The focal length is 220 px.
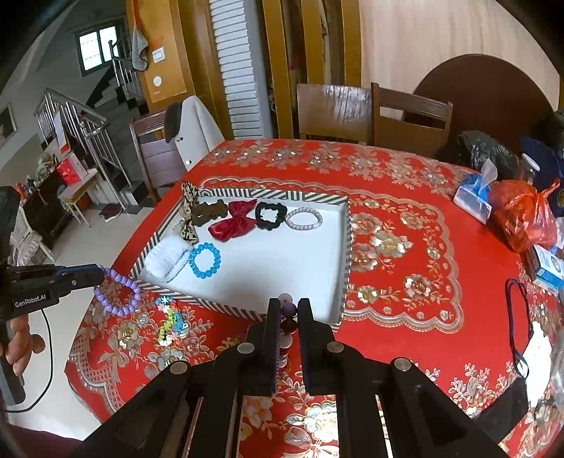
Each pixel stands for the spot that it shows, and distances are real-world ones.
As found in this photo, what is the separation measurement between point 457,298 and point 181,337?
41.0 cm

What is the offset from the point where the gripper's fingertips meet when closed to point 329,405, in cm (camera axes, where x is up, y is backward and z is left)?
(-13.7, -6.4, -4.9)

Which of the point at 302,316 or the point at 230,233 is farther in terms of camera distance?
the point at 230,233

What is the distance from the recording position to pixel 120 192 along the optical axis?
69.53 inches

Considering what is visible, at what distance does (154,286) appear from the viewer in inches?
10.73

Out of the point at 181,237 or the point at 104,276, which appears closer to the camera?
the point at 104,276

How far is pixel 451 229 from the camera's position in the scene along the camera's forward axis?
0.338 meters

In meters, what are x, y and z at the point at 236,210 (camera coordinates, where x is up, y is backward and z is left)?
(0.074, -0.392, 0.089)

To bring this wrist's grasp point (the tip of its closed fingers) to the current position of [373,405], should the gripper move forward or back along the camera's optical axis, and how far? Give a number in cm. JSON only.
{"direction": "back", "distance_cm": 8.0}

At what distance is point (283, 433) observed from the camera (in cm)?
17.6

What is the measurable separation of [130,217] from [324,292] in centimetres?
219.4

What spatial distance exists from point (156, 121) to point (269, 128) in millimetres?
658

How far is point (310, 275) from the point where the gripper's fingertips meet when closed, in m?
0.178

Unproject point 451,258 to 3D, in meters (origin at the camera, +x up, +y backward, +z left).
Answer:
(-0.015, -0.296, -0.290)

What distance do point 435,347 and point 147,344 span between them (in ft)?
1.317

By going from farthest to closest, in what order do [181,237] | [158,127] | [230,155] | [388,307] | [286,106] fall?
[286,106] → [158,127] → [230,155] → [181,237] → [388,307]

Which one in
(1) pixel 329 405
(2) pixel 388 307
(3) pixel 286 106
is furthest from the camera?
(3) pixel 286 106

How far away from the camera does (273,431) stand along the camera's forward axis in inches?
7.01

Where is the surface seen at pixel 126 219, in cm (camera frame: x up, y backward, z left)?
(30.3, -174.2, 158.1)

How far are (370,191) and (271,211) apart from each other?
21.2 centimetres

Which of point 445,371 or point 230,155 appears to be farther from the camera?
point 230,155

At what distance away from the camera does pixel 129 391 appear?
19.9cm

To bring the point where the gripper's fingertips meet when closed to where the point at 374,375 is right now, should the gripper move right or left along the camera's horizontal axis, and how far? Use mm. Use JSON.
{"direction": "right", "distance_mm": 33}

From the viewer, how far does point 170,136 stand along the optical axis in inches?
30.95

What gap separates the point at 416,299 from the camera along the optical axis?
26.2 cm

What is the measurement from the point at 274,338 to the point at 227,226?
0.948 ft

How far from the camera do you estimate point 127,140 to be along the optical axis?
6.109 feet
